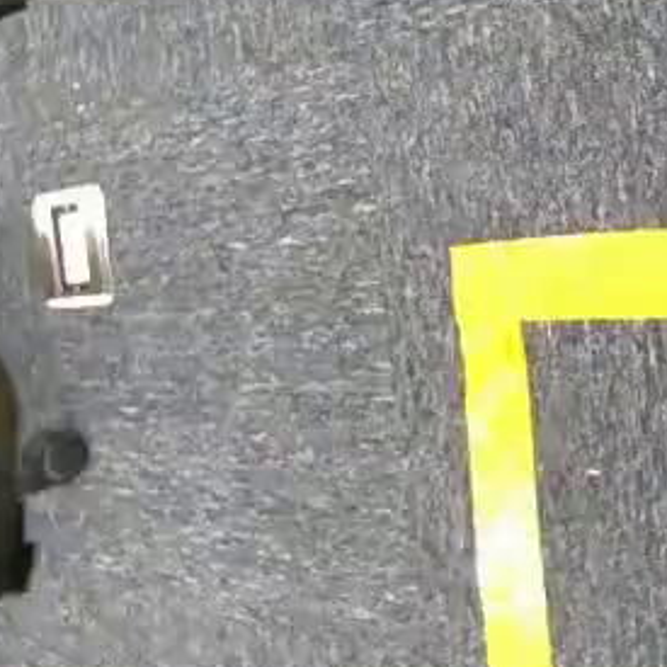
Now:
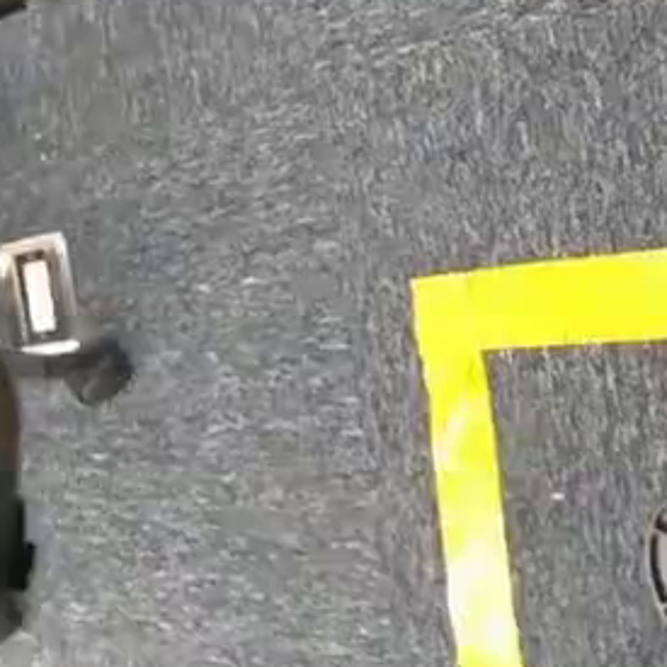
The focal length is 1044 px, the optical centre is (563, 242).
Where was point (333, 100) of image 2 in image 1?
[377, 60]
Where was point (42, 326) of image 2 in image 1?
[76, 278]
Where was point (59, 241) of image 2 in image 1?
[95, 194]
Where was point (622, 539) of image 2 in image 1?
[656, 518]
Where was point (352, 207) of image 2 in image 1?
[393, 170]
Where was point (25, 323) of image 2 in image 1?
[59, 275]
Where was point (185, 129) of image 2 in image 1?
[225, 85]
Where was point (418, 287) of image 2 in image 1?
[457, 254]
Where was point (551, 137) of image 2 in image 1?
[601, 106]
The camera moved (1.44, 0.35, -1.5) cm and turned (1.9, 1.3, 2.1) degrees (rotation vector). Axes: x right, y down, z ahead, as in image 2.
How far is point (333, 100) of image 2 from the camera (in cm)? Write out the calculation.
In image 1: (377, 60)
Lens distortion: small
Without the rotation = (377, 60) rotated by (-1.9, -1.3, -2.1) degrees = (348, 102)
Disparity in x = 348 - 333 = 15 px
Pixels from centre = 348 - 563 = -215 px
Depth = (focal length * move right - pixels from centre * move ahead) / disparity = (1044 * 1.44 - (-215) * (-1.5)) / 15 = (1503.36 - 322.5) / 15 = 1180.86 / 15 = 78.7 cm
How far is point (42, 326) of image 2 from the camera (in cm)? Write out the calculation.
In image 1: (76, 278)
Lens distortion: small
Without the rotation = (76, 278) rotated by (-1.9, -1.3, -2.1) degrees = (48, 332)
Disparity in x = 48 - 42 = 6 px, too small to triangulate
Estimated depth ≈ 101.9 cm
